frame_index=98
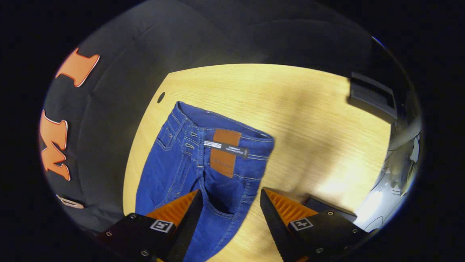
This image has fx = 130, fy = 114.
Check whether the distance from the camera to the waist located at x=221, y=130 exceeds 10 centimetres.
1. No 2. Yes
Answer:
2. Yes
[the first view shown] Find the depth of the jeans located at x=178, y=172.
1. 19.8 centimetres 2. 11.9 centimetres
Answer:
1. 19.8 centimetres
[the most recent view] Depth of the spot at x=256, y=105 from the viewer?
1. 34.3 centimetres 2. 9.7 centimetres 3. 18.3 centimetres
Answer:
3. 18.3 centimetres
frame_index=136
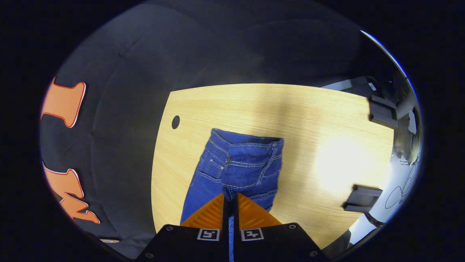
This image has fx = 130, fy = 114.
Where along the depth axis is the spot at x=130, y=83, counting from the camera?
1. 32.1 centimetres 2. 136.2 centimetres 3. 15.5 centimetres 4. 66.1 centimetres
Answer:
1. 32.1 centimetres
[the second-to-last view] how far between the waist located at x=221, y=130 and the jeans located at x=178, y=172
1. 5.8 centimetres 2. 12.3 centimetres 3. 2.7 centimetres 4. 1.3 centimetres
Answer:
2. 12.3 centimetres
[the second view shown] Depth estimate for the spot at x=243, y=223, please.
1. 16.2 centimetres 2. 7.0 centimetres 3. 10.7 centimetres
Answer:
2. 7.0 centimetres
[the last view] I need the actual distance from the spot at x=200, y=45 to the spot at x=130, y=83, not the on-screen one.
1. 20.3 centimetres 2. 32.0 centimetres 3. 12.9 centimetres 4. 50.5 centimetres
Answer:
2. 32.0 centimetres
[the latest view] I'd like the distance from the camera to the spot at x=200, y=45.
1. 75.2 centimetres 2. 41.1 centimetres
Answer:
2. 41.1 centimetres
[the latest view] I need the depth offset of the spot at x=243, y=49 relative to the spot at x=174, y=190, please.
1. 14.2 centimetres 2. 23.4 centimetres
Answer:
1. 14.2 centimetres
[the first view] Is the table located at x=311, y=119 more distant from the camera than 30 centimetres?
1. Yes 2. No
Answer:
2. No
